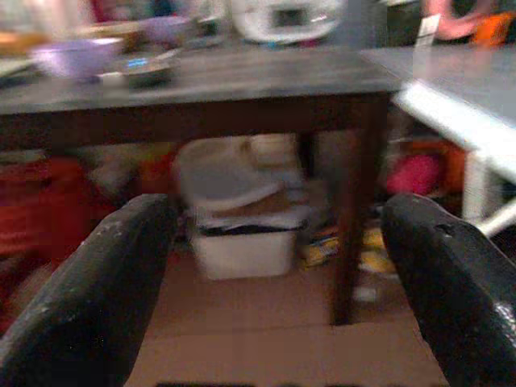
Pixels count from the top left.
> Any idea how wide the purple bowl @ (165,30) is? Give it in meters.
0.124 metres.
